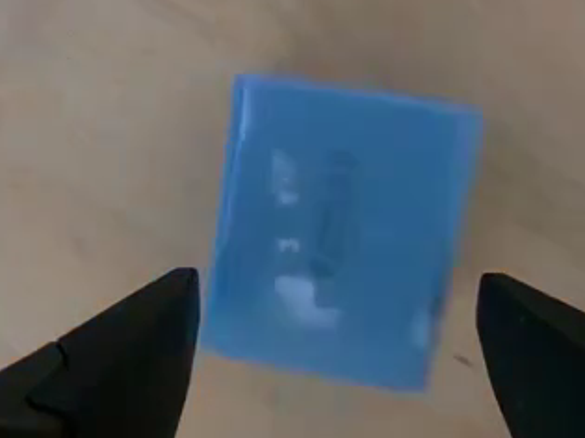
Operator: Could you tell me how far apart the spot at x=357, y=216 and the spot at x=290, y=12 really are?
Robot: about 4.9 cm
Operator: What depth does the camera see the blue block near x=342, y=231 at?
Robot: about 10.8 cm
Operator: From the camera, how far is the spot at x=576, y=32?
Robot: about 12.1 cm
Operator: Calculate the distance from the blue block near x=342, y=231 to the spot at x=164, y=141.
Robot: about 5.2 cm
